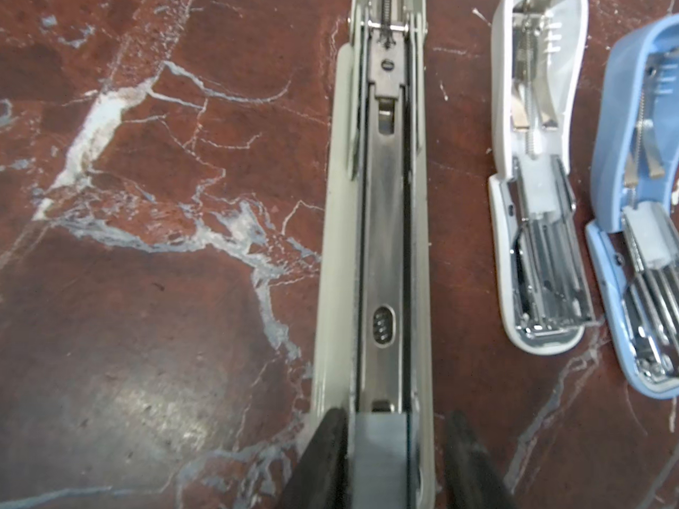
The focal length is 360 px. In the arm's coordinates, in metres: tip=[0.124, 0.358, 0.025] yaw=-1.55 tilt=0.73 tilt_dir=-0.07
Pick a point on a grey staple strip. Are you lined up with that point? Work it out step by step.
Grey staple strip: at (382, 451)
Going straight down, the gripper lands at: (386, 426)
Offset right in the picture ≈ -0.002 m
Offset up in the picture ≈ 0.000 m
Picture right, in the arm's axes = (cos(yaw), sin(yaw)) = (cos(-1.55), sin(-1.55)) = (0.021, -1.000)
Picture up, in the arm's axes = (-sin(yaw), cos(yaw)) = (1.000, 0.021)
Move = offset right * picture right + offset up * picture up = -0.002 * (0.021, -1.000) + 0.000 * (1.000, 0.021) = (0.000, 0.002) m
Goal = tip + move = (0.124, 0.358) + (0.000, 0.002) = (0.124, 0.360) m
Distance to move = sqrt(0.000^2 + 0.002^2) = 0.002 m
Lined up (within 0.02 m)? 0.002 < 0.02, so yes
